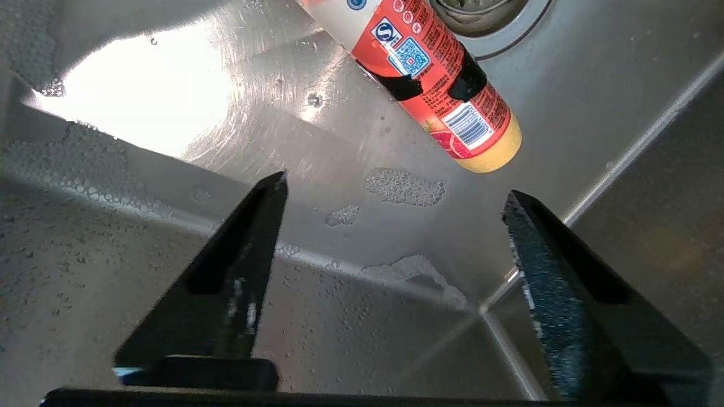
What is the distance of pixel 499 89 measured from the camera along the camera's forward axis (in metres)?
0.310

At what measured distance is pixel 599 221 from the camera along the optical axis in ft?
1.232

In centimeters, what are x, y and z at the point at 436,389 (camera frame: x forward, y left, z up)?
(31.0, -6.1, -15.0)

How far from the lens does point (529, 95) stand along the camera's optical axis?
0.326m

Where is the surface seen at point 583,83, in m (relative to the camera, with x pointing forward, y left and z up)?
(0.336, -0.200, 0.116)

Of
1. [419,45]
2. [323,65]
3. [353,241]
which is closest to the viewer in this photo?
[419,45]

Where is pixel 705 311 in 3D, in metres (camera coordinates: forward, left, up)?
(0.289, -0.267, -0.079)

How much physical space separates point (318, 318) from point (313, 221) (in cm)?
8.2

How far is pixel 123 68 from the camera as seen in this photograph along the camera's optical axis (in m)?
0.237

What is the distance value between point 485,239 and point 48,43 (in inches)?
15.19

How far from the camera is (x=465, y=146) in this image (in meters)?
0.262

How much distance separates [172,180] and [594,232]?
1.285 ft

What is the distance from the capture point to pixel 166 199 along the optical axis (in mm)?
277

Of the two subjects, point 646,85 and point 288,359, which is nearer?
point 288,359

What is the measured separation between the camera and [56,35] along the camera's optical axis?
0.219 meters

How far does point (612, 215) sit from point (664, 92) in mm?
127

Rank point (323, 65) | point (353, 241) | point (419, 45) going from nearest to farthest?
point (419, 45)
point (323, 65)
point (353, 241)

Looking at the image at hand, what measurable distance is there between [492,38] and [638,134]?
201 millimetres

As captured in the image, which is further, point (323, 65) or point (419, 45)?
point (323, 65)

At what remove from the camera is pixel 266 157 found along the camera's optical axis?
0.290 meters

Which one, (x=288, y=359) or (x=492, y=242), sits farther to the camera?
(x=492, y=242)

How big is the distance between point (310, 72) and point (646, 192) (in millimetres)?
327

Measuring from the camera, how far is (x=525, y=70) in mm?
311
